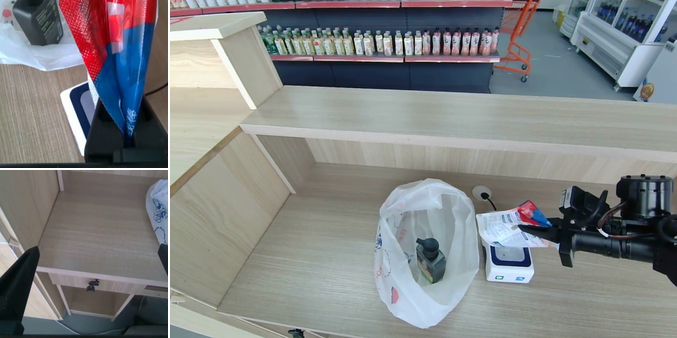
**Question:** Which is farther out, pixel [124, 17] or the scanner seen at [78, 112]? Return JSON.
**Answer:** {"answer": "scanner seen at [78, 112]"}

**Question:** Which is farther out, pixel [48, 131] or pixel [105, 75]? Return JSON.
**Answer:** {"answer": "pixel [48, 131]"}

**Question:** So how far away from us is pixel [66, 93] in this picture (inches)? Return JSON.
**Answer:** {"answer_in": 9.7}

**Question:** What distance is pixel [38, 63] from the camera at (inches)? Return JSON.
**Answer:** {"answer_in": 9.3}

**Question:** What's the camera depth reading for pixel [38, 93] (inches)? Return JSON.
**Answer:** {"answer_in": 10.9}

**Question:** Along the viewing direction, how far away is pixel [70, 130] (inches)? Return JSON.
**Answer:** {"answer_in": 10.0}

